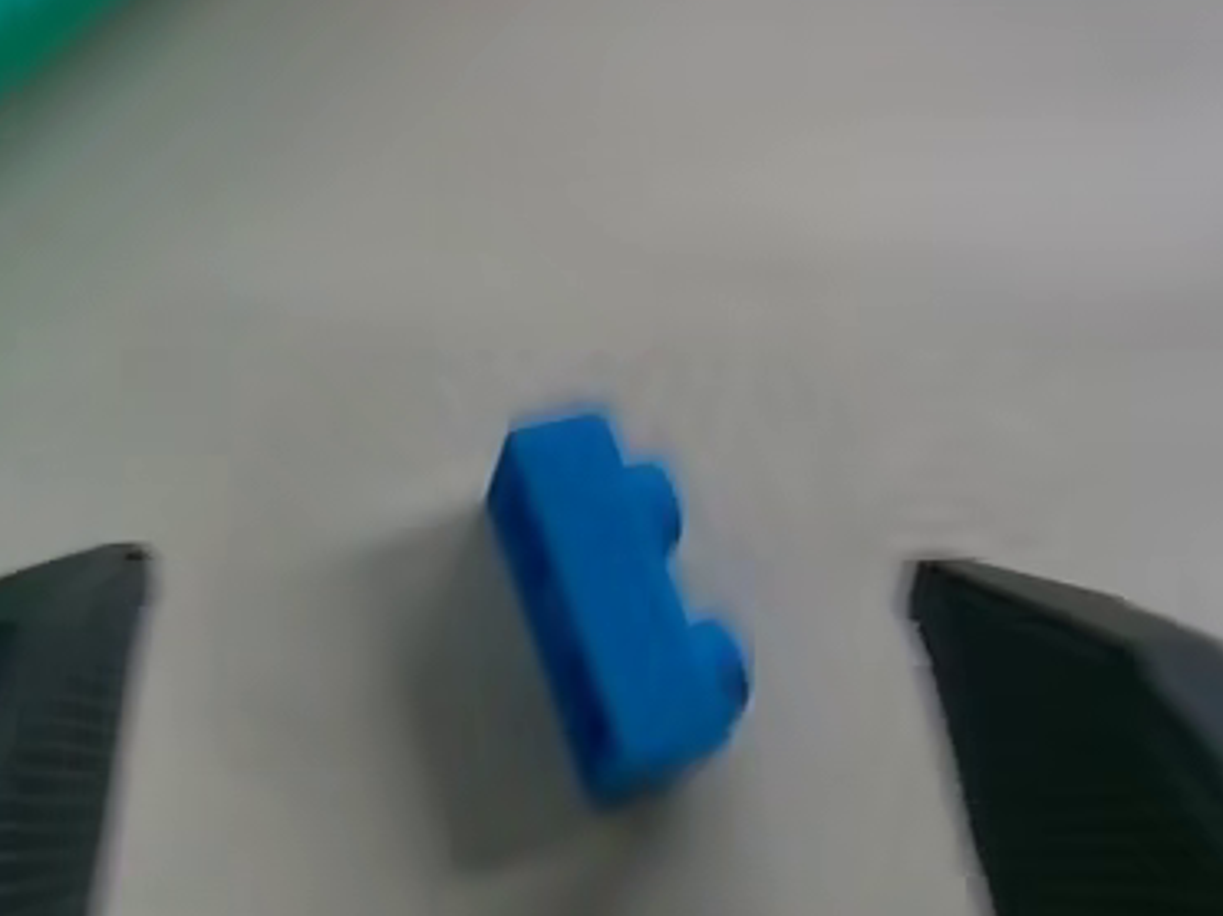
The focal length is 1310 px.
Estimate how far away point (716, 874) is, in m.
0.11
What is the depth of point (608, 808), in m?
0.12
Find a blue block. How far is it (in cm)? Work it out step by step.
Pixel: (614, 601)
Endpoints: (556, 416), (681, 770)
Apparent size = √((681 - 556)² + (770 - 416)²) = 375 px
True size ≈ 3.4 cm
Distance from the camera = focal length × true size / apparent size = 1310 × 3.4 / 375 = 11.9 cm
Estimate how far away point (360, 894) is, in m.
0.11
